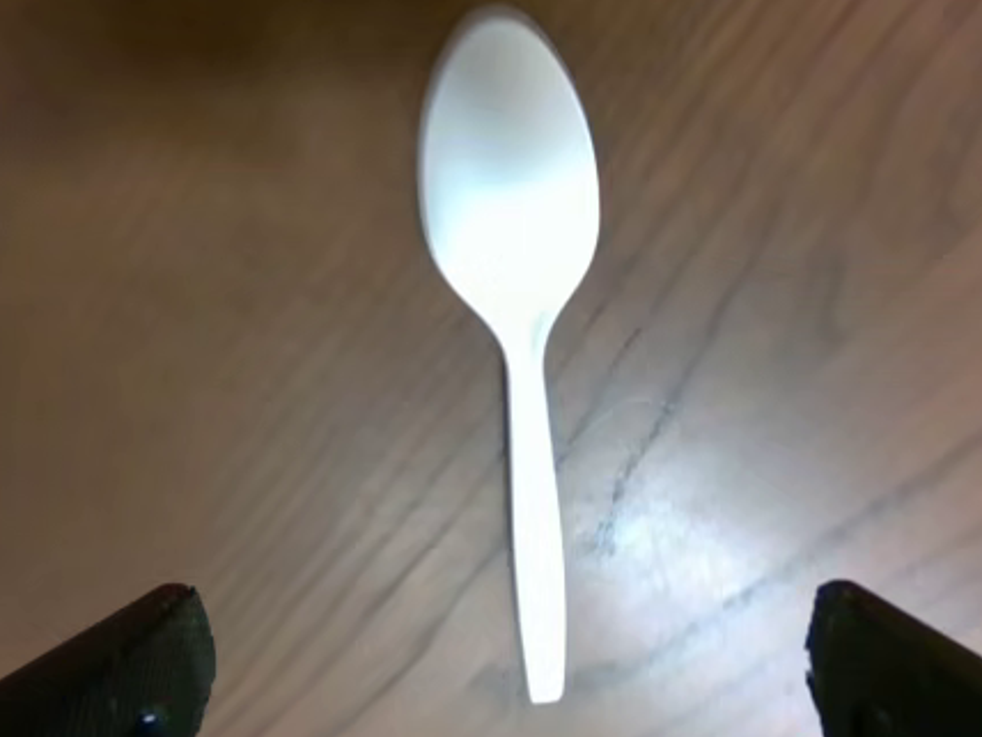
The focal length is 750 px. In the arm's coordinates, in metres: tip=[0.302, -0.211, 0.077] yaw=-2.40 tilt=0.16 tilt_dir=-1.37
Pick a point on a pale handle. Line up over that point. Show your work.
Pale handle: pixel (531, 441)
Where the gripper would land: (467, 413)
Offset right in the picture ≈ 0.015 m
Offset up in the picture ≈ -0.007 m
Picture right, in the arm's axes = (cos(yaw), sin(yaw)) = (cos(-2.40), sin(-2.40)) = (-0.737, -0.675)
Picture up, in the arm's axes = (-sin(yaw), cos(yaw)) = (0.675, -0.737)
Move = offset right * picture right + offset up * picture up = 0.015 * (-0.737, -0.675) + (-0.007) * (0.675, -0.737) = (-0.016, -0.005) m
Target = tip + move = (0.302, -0.211) + (-0.016, -0.005) = (0.286, -0.216) m
Distance to move = sqrt((-0.016)^2 + (-0.005)^2) = 0.017 m
Already lined up (within 0.02 m)? 0.017 < 0.02, so yes
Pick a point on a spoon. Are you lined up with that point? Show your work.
Spoon: pixel (510, 180)
Where the gripper would land: (467, 413)
Offset right in the picture ≈ 0.009 m
Offset up in the picture ≈ 0.054 m
Picture right, in the arm's axes = (cos(yaw), sin(yaw)) = (cos(-2.40), sin(-2.40)) = (-0.737, -0.675)
Picture up, in the arm's axes = (-sin(yaw), cos(yaw)) = (0.675, -0.737)
Move = offset right * picture right + offset up * picture up = 0.009 * (-0.737, -0.675) + 0.054 * (0.675, -0.737) = (0.030, -0.046) m
Target = tip + move = (0.302, -0.211) + (0.030, -0.046) = (0.332, -0.257) m
Distance to move = sqrt(0.030^2 + (-0.046)^2) = 0.055 m
Lined up (within 0.02 m)? 0.055 >= 0.02, so no
